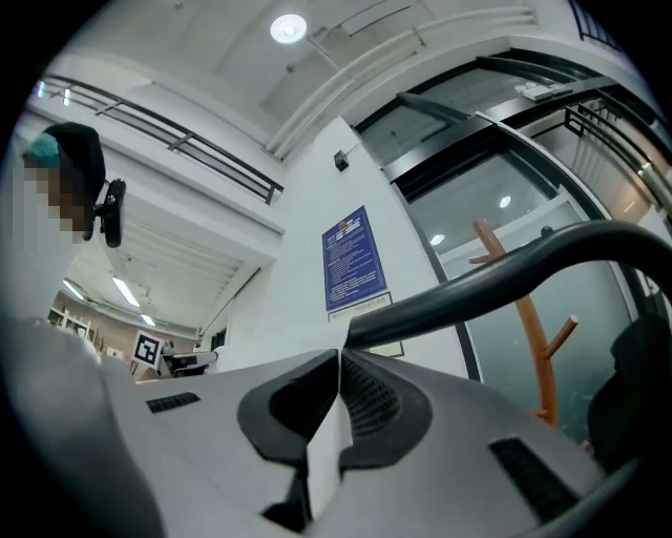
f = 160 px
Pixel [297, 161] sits seven feet from the camera.
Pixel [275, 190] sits seven feet from the camera.
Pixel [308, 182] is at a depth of five feet.
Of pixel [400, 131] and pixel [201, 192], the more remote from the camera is pixel [400, 131].
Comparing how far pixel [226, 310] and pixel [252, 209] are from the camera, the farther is pixel [226, 310].
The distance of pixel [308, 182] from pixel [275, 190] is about three feet.
